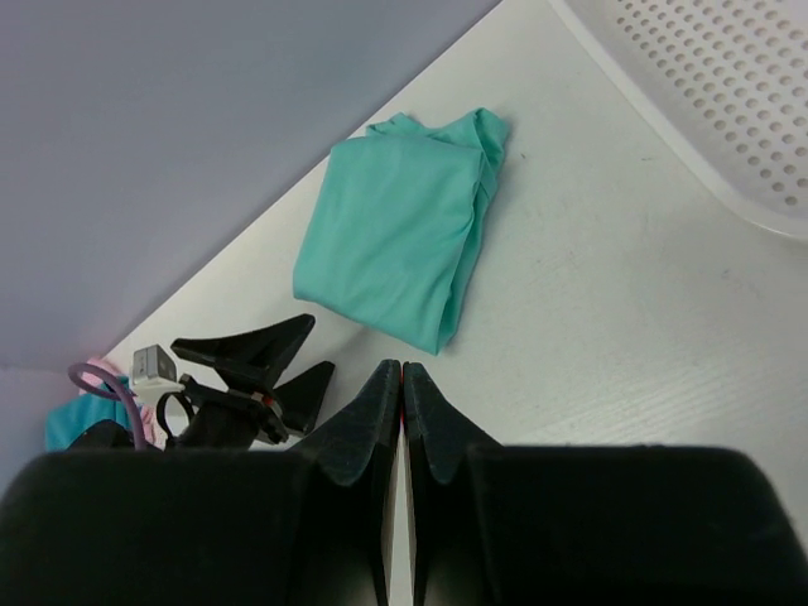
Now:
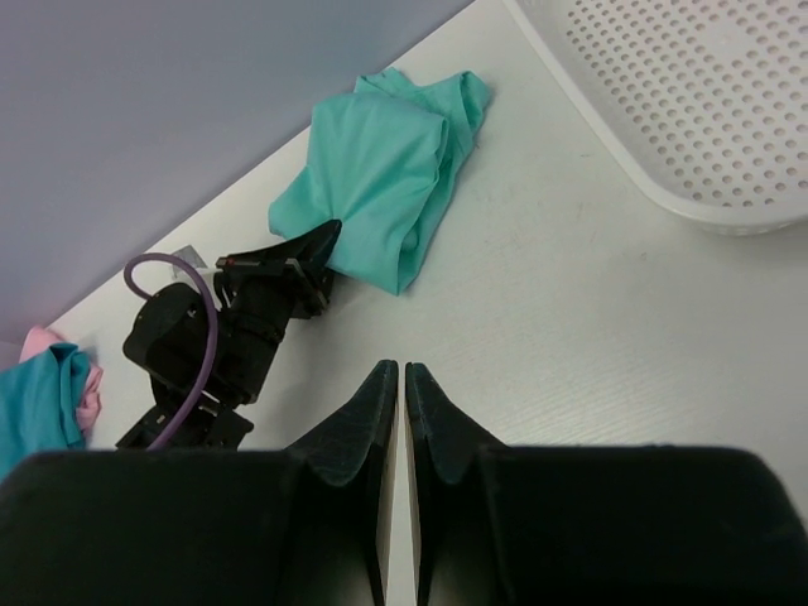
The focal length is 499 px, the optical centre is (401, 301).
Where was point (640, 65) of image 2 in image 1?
[709, 49]
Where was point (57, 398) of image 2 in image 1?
hidden
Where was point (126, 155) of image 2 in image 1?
[161, 190]
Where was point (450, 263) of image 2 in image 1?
[499, 286]
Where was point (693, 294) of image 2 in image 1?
[792, 317]
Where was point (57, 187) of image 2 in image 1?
[98, 226]
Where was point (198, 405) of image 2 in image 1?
hidden
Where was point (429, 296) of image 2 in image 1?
[479, 323]
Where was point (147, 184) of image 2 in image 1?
[184, 216]
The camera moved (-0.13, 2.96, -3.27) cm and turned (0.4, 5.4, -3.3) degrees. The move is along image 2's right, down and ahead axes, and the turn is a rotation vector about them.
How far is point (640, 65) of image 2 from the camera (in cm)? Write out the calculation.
Match in image 1: (709, 49)
Lens distortion: small
With the camera's turn undone = (709, 49) rotated by (-0.4, -5.4, 3.3) degrees = (659, 82)
Disparity in x = 659 − 640 = 19 px
Pixels from centre = 659 − 401 = 258 px
Depth = (focal length × move right − pixels from centre × move ahead) / disparity = (499 × (-0.13) − 258 × (-3.27)) / 19 = (-64.87 − (-843.66)) / 19 = 778.79 / 19 = 41.0 cm
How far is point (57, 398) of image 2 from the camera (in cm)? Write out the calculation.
Match in image 1: hidden, so can't triangulate
Depth by eye ≈ 69.5 cm
